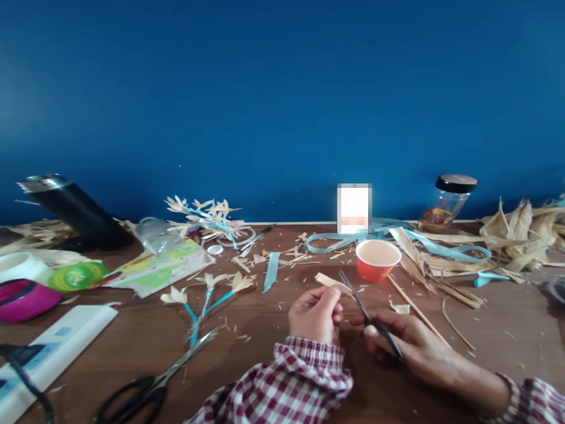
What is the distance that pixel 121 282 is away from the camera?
0.430 metres

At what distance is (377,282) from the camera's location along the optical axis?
1.122 feet

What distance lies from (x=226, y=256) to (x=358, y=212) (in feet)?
1.061

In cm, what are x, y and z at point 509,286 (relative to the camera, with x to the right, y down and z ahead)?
(40.7, 18.0, 28.9)

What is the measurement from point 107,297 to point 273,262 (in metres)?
0.293

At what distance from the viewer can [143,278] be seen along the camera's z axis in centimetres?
43.3

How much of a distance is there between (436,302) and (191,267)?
45.9cm

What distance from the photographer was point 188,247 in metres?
0.501

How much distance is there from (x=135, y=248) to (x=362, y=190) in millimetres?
558

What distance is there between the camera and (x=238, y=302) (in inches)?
14.17

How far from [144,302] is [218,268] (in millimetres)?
127

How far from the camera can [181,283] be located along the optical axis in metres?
0.412

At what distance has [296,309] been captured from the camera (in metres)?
0.266

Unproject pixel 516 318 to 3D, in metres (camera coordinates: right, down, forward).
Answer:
(0.360, 0.219, 0.244)

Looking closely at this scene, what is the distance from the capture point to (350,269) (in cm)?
37.9

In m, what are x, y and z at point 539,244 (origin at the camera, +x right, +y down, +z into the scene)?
(0.483, 0.081, 0.294)

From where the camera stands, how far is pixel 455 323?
25.7cm

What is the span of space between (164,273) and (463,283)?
0.565 meters
